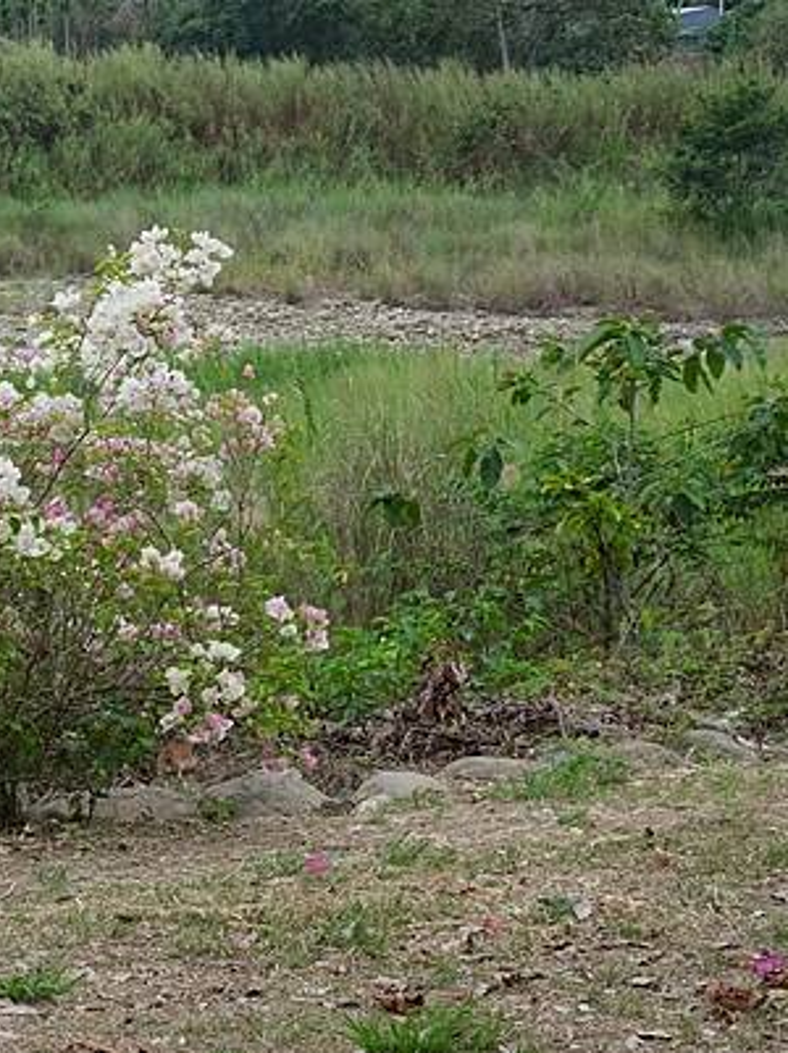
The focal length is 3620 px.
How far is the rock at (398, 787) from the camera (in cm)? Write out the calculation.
Endpoints: (355, 791), (446, 787)
Real span ~ 20.9 cm
Span in pixels = sqrt((446 - 355)**2 + (791 - 787)**2) = 91 px
Depth = focal length * real span / span in pixels = 3620 * 20.9 / 91 = 831.4 cm
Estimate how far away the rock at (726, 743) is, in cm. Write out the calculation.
Endpoints: (683, 741), (755, 748)
Real span ~ 18.0 cm
Span in pixels = sqrt((755 - 683)**2 + (748 - 741)**2) = 72 px
Depth = focal length * real span / span in pixels = 3620 * 18.0 / 72 = 905.0 cm
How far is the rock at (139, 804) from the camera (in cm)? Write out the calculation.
Endpoints: (93, 807), (198, 802)
Real span ~ 23.5 cm
Span in pixels = sqrt((198 - 93)**2 + (807 - 802)**2) = 105 px
Depth = focal length * real span / span in pixels = 3620 * 23.5 / 105 = 810.2 cm
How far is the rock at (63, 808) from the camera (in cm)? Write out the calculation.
Endpoints: (26, 810), (92, 806)
Real span ~ 15.0 cm
Span in pixels = sqrt((92 - 26)**2 + (810 - 806)**2) = 66 px
Depth = focal length * real span / span in pixels = 3620 * 15.0 / 66 = 822.7 cm
